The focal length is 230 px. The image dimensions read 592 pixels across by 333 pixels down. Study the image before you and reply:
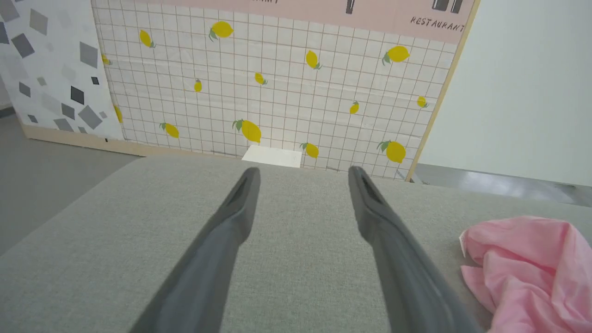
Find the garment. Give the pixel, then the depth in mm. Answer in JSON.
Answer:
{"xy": [527, 268], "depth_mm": 192}

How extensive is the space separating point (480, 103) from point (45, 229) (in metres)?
1.35

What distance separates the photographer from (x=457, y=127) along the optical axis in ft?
3.32

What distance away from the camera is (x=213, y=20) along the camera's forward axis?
73.7 cm

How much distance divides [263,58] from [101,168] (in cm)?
83.1

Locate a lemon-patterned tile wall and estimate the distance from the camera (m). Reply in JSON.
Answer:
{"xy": [277, 93], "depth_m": 0.837}

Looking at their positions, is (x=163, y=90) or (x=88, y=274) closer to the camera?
(x=88, y=274)

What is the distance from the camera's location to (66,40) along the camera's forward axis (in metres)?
0.79

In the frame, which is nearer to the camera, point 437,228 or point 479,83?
point 437,228

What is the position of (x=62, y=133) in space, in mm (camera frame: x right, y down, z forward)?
(-1072, -116, 1001)

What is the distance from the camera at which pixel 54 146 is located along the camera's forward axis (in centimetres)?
101.4

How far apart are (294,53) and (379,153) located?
502mm

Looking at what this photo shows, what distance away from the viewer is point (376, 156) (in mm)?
924

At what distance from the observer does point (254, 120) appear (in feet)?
2.94

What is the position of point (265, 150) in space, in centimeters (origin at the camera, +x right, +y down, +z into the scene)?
(-11.9, -3.5, 93.2)

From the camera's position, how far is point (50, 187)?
32.16 inches

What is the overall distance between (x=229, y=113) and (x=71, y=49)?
2.072 ft

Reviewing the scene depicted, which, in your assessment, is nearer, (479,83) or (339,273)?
(339,273)

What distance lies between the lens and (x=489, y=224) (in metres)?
0.24
